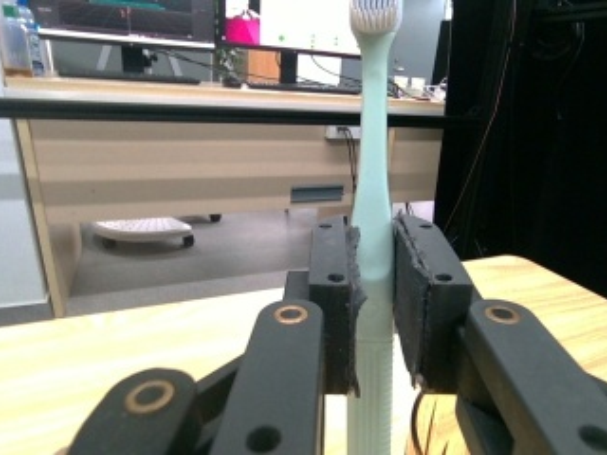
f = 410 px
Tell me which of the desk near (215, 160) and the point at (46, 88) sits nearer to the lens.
the point at (46, 88)

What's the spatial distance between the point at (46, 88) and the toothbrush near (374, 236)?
approximately 134 cm

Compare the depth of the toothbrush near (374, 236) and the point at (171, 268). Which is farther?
the point at (171, 268)

